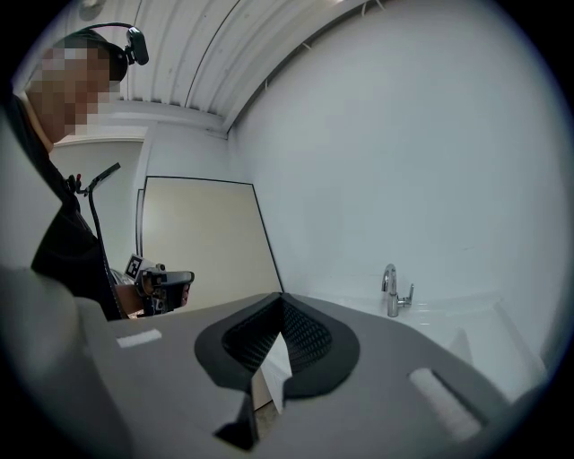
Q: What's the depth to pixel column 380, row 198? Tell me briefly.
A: Approximately 0.546 metres.
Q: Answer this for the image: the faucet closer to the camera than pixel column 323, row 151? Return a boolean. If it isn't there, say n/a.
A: true
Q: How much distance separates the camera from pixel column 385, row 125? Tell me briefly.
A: Maybe 0.475 metres.
